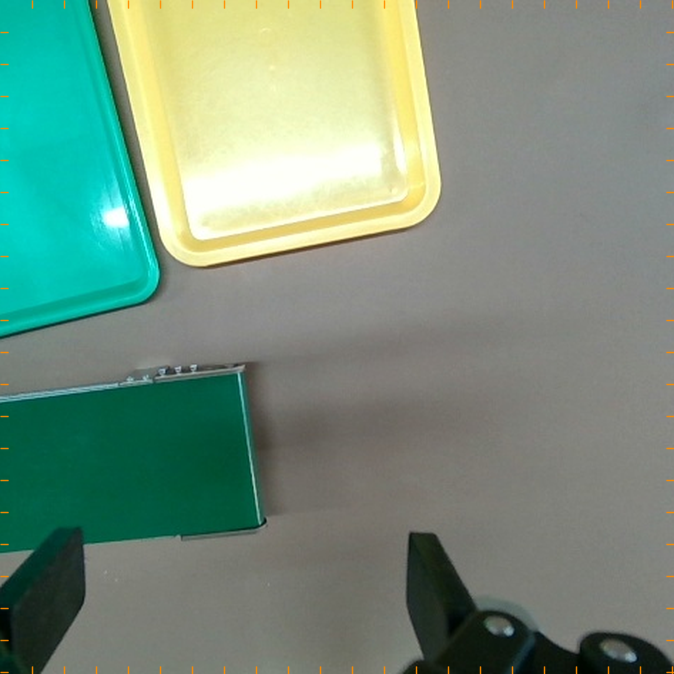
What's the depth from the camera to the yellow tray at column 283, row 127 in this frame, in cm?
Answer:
approximately 52.5 cm
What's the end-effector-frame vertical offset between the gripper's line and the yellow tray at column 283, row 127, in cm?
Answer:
22.3 cm up
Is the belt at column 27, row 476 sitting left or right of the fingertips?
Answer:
left
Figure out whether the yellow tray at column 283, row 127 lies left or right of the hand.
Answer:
right
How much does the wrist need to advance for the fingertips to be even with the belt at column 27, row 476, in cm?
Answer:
approximately 34.4 cm
